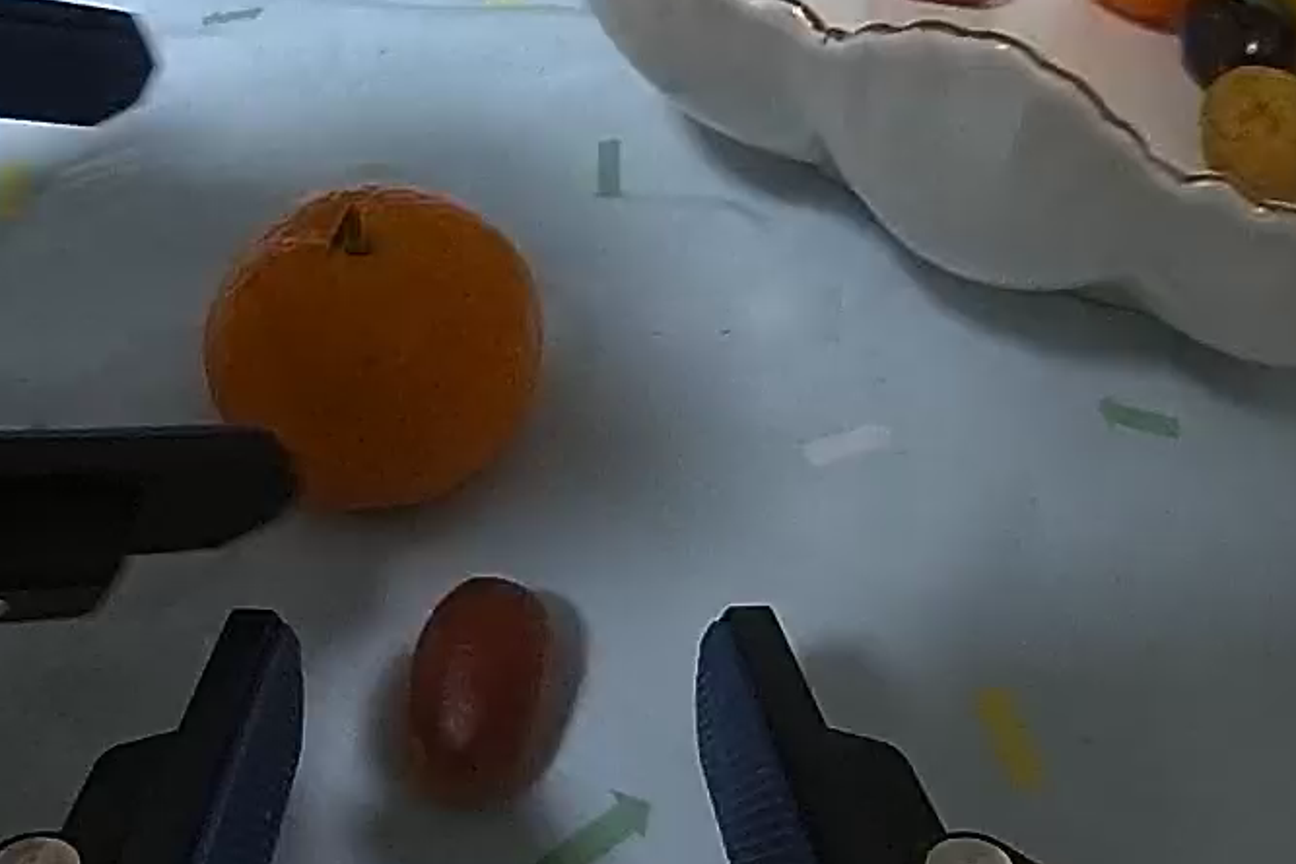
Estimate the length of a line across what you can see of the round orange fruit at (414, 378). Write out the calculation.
Real span ≈ 4.2 cm
Endpoints: (268, 232), (495, 458)
Span in pixels = √((495 − 268)² + (458 − 232)²) = 320 px
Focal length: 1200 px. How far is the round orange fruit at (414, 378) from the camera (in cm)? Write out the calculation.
Distance = focal length × real span ÷ span in pixels = 1200 × 4.2 ÷ 320 = 15.8 cm
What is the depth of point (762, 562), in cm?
15.8
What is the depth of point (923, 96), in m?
0.133
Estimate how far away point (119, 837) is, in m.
0.079
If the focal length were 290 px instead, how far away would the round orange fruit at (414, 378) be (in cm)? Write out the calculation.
Distance = focal length × real span ÷ span in pixels = 290 × 4.2 ÷ 320 = 3.8 cm
